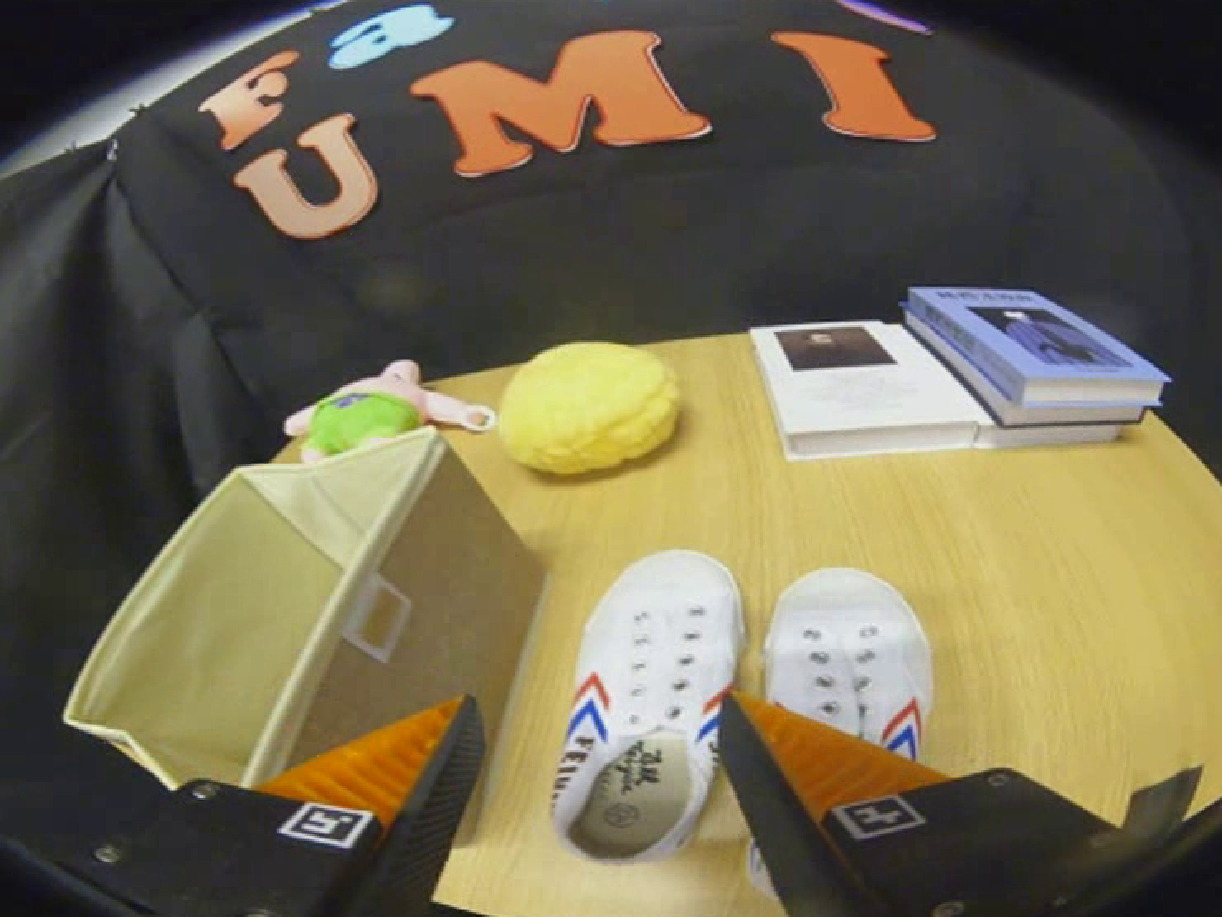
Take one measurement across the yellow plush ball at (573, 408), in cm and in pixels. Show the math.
Physical size ≈ 14.0 cm
Opposite edges: (499, 408), (677, 408)
Apparent size = 677 − 499 = 178 px
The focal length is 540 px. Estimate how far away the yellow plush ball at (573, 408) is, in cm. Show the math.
Depth = focal length × physical size / apparent size = 540 × 14.0 / 178 = 42.5 cm
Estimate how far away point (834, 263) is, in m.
0.596
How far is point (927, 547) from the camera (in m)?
0.303
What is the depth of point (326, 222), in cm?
62.9
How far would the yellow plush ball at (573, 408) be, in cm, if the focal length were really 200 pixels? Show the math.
Depth = focal length × physical size / apparent size = 200 × 14.0 / 178 = 15.7 cm
